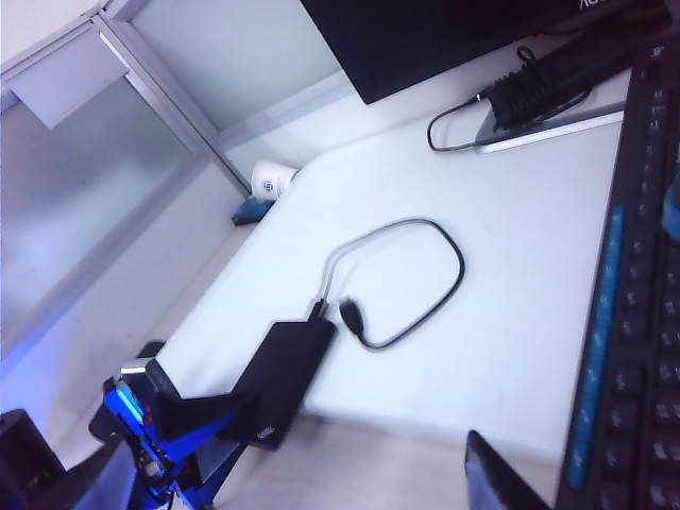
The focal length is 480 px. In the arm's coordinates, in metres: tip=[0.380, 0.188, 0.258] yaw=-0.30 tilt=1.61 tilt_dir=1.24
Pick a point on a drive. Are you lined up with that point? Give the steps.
Drive: pixel (288, 360)
Going straight down, the gripper lands: below the image
Offset right in the image ≈ -0.151 m
Offset up in the image ≈ 0.263 m
Image right, in the arm's axes = (cos(yaw), sin(yaw)) = (cos(-0.30), sin(-0.30)) = (0.955, -0.296)
Image up, in the arm's axes = (-sin(yaw), cos(yaw)) = (0.296, 0.955)
Move = offset right × image right + offset up × image up = -0.151 × (0.955, -0.296) + 0.263 × (0.296, 0.955) = (-0.066, 0.296) m
Target = tip + move = (0.380, 0.188) + (-0.066, 0.296) = (0.314, 0.484) m
Length of the move = √((-0.066)² + 0.296²) = 0.303 m
Lined up (within 0.02 m)? 0.303 ≥ 0.02, so no
